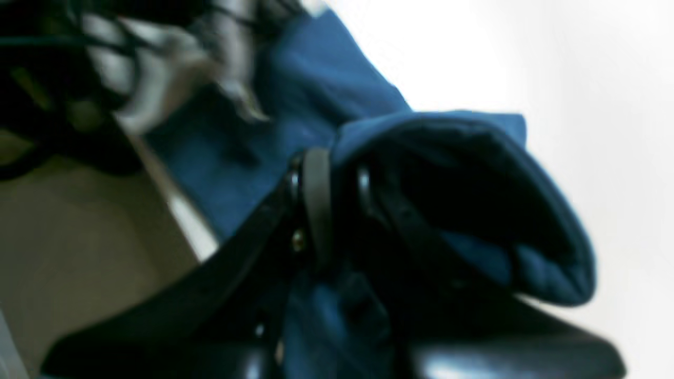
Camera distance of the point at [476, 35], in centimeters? 23.2 centimeters, roughly.
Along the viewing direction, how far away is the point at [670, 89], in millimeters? The depth is 232 millimeters.
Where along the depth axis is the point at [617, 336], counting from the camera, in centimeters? 21.4 centimeters, roughly.
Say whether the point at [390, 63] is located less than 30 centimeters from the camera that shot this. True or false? True
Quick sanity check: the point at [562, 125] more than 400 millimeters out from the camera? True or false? False
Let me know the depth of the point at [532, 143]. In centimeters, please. Its depth is about 22.6 centimeters.
